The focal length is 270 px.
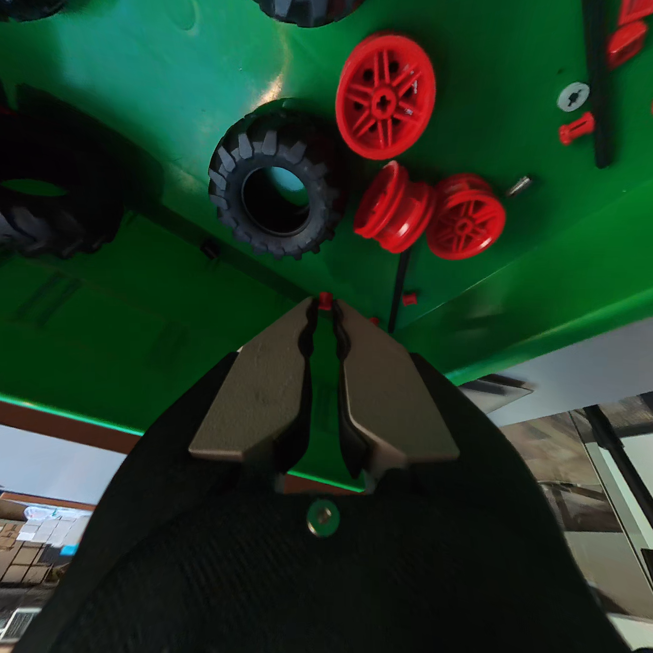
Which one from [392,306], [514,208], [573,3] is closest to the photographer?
[573,3]

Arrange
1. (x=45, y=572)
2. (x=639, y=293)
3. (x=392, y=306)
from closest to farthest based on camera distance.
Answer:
(x=639, y=293) → (x=392, y=306) → (x=45, y=572)

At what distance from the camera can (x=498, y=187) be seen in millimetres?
121

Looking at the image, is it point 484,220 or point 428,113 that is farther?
point 484,220

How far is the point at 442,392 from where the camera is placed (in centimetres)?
8.0

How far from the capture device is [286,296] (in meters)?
0.18

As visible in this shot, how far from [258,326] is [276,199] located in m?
0.07

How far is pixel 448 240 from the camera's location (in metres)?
0.13

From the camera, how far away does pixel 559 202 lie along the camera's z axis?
0.406 ft

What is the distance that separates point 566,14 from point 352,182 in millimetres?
79

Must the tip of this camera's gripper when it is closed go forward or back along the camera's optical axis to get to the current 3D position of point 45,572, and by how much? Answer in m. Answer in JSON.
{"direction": "forward", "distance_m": 3.954}

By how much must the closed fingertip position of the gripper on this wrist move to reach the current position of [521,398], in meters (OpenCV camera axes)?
(0.190, 0.085, 0.114)

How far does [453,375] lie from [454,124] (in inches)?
4.67

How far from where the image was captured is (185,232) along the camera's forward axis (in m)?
0.15

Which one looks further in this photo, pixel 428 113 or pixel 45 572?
pixel 45 572

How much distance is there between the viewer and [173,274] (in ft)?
0.48

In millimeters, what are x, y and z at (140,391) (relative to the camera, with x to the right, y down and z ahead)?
(-79, 28, 117)

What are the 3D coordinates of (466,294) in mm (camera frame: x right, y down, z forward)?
(85, -19, 167)

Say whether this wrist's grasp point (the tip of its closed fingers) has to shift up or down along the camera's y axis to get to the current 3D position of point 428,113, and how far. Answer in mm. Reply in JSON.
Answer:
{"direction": "up", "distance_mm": 52}

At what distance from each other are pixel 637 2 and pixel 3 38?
0.20 m

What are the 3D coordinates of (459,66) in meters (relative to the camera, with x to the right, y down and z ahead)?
(0.045, -0.088, 0.093)

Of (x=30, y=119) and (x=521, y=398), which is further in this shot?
(x=521, y=398)

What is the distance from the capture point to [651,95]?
94mm

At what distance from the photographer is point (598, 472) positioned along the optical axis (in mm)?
1798

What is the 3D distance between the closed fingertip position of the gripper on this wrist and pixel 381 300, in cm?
4.7

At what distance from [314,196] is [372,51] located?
0.04 meters

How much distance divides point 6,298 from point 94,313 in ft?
0.09
